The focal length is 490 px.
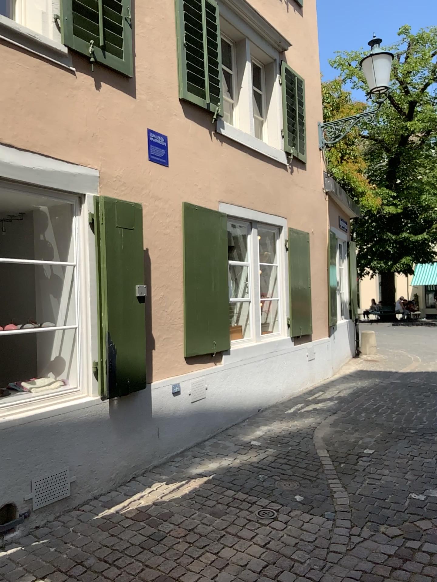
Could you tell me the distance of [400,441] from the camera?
4520mm

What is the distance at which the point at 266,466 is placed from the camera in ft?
13.4

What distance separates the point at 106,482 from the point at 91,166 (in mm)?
2389

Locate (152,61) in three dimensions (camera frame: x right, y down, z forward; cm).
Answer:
(-60, -204, 438)

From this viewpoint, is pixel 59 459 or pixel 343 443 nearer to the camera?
pixel 59 459

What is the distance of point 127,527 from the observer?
311cm

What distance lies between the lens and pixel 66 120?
351 cm

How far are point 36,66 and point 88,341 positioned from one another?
6.40 ft

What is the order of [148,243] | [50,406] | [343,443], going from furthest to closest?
1. [343,443]
2. [148,243]
3. [50,406]

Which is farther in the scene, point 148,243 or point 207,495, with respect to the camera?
point 148,243

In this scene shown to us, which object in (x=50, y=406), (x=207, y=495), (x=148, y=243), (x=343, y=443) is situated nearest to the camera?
(x=50, y=406)

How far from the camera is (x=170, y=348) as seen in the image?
4.45 meters

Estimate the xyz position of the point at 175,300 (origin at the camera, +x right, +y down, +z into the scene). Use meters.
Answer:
(-0.41, 0.10, 4.51)

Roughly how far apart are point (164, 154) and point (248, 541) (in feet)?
10.4

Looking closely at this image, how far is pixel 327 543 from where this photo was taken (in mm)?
2891

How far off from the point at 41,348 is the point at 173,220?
162 cm

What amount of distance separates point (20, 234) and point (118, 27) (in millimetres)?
1868

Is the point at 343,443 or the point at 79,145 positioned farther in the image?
the point at 343,443

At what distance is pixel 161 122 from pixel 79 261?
1633 mm

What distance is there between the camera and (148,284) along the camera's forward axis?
417 centimetres

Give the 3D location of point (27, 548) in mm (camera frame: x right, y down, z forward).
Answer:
(-1150, 1549, 2924)

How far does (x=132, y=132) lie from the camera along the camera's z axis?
161 inches

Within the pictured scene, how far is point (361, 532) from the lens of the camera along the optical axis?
9.82 feet
